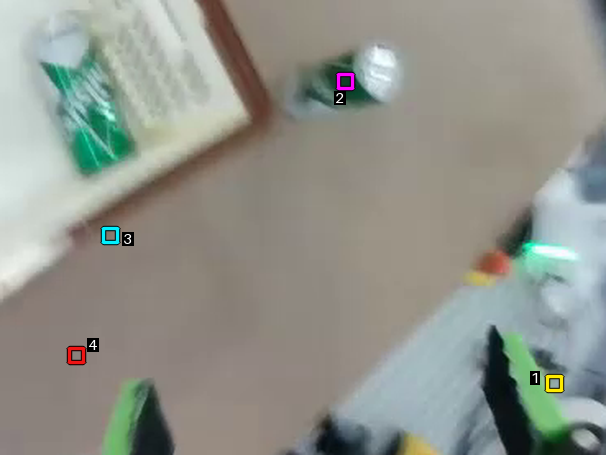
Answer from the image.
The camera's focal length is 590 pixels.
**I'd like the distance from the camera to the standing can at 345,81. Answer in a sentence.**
I'd estimate 20.3 inches.

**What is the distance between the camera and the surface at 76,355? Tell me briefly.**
Roughly 19.1 inches from the viewpoint.

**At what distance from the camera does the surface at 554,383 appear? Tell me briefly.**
About 43.7 inches.

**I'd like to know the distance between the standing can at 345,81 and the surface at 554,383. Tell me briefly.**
Roughly 34.7 inches.

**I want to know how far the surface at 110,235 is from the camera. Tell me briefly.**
19.9 inches, roughly.

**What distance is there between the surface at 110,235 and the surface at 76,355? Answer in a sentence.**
It comes to 4.4 inches.

